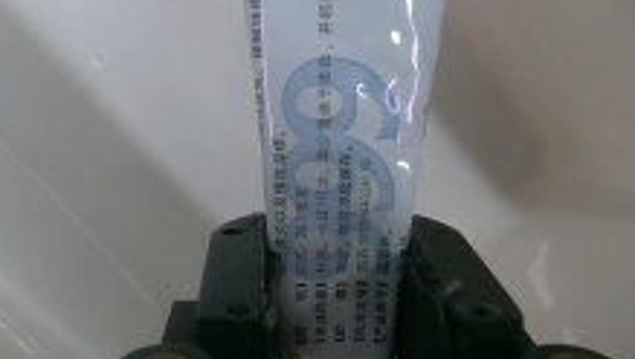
- What's the camera's distance to the surface at (123, 189) in m? Leave out the unit.
= 0.173
- which one closer to camera, the surface at (146, 233) or the surface at (331, 41)?
= surface at (331, 41)
- Which of the two, the surface at (491, 314) or the surface at (91, 198), is further from the camera?
= surface at (91, 198)
- i need the depth for the surface at (288, 36)
[m] Leave out the unit.
= 0.080
